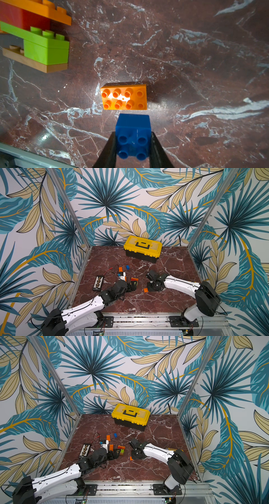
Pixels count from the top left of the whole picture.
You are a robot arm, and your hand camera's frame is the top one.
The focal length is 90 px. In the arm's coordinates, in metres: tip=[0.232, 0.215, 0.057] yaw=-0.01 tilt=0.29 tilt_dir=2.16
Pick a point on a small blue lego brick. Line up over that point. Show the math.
Small blue lego brick: pixel (133, 128)
Where the gripper would land: (132, 136)
Gap right in the picture ~ 0.002 m
Gap up in the picture ~ 0.015 m
Picture right, in the arm's axes = (cos(yaw), sin(yaw)) = (cos(-0.01), sin(-0.01)) = (1.000, -0.010)
Picture up, in the arm's axes = (-sin(yaw), cos(yaw)) = (0.010, 1.000)
Move = gap right * picture right + gap up * picture up = 0.002 * (1.000, -0.010) + 0.015 * (0.010, 1.000) = (0.002, 0.015) m
Target = tip + move = (0.232, 0.215) + (0.002, 0.015) = (0.234, 0.230) m
Distance to move = sqrt(0.002**2 + 0.015**2) = 0.015 m
Lined up to begin with (within 0.02 m)? 0.015 < 0.02, so yes
